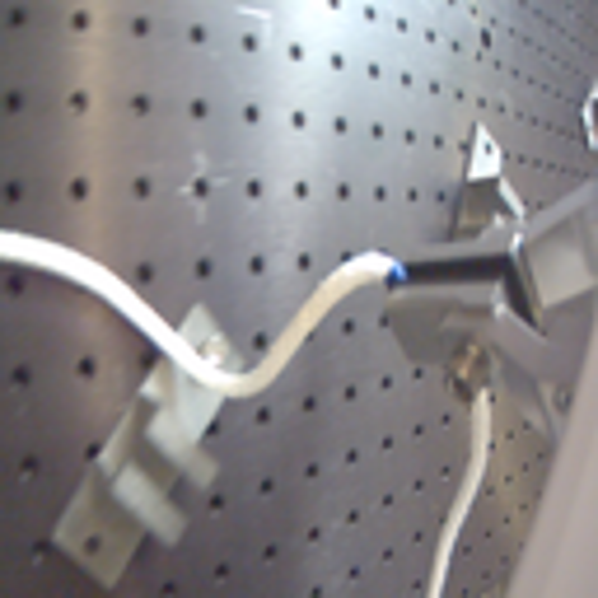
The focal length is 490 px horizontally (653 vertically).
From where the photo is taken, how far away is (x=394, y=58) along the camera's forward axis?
256 millimetres

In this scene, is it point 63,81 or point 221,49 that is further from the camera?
point 221,49

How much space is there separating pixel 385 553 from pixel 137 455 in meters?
0.155

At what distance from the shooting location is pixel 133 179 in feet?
0.583

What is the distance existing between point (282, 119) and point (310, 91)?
20 mm

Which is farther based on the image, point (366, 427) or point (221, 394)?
point (366, 427)

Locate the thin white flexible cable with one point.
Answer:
(282, 352)

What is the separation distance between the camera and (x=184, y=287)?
7.52 inches

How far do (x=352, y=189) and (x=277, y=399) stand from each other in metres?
0.086

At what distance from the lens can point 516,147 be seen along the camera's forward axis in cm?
33.1

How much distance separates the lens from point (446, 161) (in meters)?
0.283

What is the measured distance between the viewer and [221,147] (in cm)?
19.9

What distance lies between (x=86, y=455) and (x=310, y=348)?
10.6 centimetres

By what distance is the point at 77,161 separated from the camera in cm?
16.5

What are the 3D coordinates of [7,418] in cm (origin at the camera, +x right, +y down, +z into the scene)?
(-10.5, 3.1, 15.1)

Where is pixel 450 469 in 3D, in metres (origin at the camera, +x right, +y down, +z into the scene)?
(0.092, 0.078, 0.290)

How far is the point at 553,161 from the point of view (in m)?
0.368

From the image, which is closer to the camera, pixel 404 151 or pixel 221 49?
pixel 221 49
